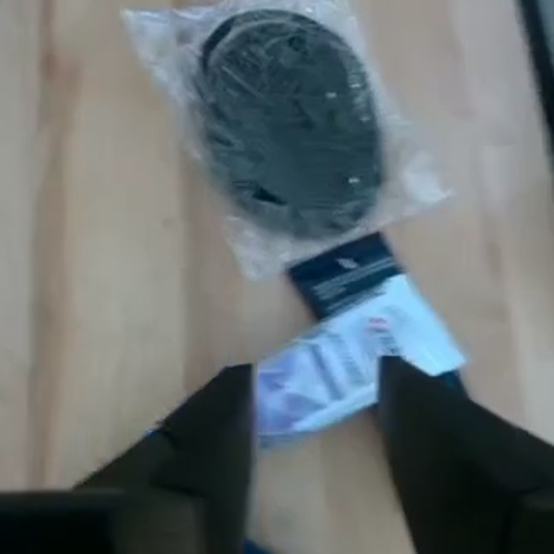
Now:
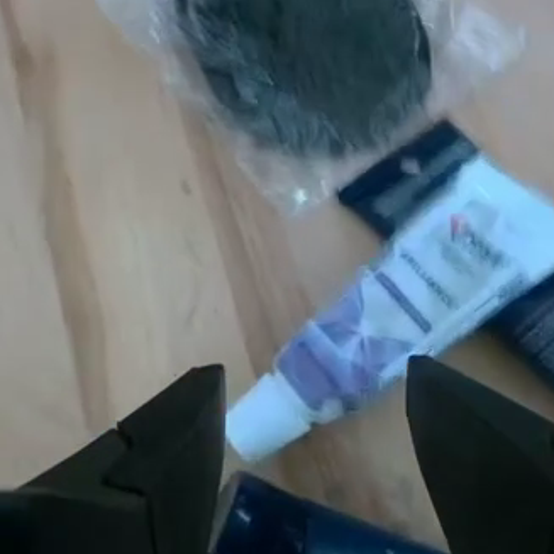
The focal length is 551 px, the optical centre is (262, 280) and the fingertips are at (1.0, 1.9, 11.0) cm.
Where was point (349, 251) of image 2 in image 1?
[285, 318]
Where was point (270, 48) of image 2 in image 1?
[267, 135]
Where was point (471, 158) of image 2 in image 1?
[393, 270]
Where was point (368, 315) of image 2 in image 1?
[297, 375]
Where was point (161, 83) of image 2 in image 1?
[168, 130]
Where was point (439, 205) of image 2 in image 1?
[366, 303]
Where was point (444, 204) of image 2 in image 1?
[370, 303]
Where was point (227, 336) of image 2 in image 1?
[172, 366]
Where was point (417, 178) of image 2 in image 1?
[349, 274]
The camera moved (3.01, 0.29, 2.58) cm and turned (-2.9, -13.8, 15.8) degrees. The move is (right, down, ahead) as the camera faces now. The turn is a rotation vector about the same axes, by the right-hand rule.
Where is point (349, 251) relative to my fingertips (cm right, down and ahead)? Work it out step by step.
Same point in image 1: (285, 318)
Lens distortion: small
Corrected for the turn = (285, 318) rotated by (2.9, 13.8, -15.8) degrees = (426, 265)
Shift in x = 426 - 349 = 77 px
Pixels from centre = 426 - 262 = 164 px
Depth = (focal length * move right - pixels from centre * move ahead) / shift = (551 * 3.01 - 164 * 2.58) / 77 = (1658.51 - 423.12) / 77 = 1235.39 / 77 = 16.0 cm
Right of the camera = (x - centre x) * depth / focal length = (349 - 262) * 16.0 / 551 = 2.5 cm
Down from the camera = (y - centre y) * depth / focal length = (251 - 280) * 16.0 / 551 = -0.8 cm
Offset = (right, down, depth) - fingertips = (2.5, -0.8, 16.0) - (1.0, 1.9, 11.0) = (1.5, -2.7, 5.0) cm
Between the fingers? no
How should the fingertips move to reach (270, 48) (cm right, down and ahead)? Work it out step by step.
Same point in image 1: (267, 135)
Lens distortion: small
Corrected for the turn = (267, 135) rotated by (2.9, 13.8, -15.8) degrees = (356, 87)
Shift in x = 356 - 270 = 86 px
Pixels from centre = 356 - 262 = 94 px
Depth = (focal length * move right - pixels from centre * move ahead) / shift = (551 * 3.01 - 94 * 2.58) / 86 = (1658.51 - 242.52) / 86 = 1415.99 / 86 = 16.5 cm
Right of the camera = (x - centre x) * depth / focal length = (270 - 262) * 16.5 / 551 = 0.2 cm
Down from the camera = (y - centre y) * depth / focal length = (48 - 280) * 16.5 / 551 = -6.9 cm
Offset = (right, down, depth) - fingertips = (0.2, -6.9, 16.5) - (1.0, 1.9, 11.0) = (-0.8, -8.8, 5.5) cm
Between the fingers? no
